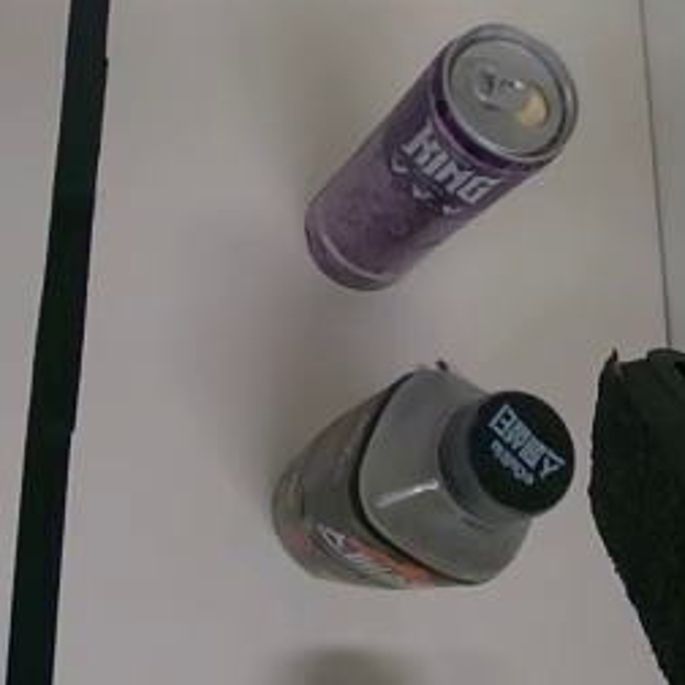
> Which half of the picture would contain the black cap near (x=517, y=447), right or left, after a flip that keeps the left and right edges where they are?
Right.
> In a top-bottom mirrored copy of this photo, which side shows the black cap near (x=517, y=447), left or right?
Right.
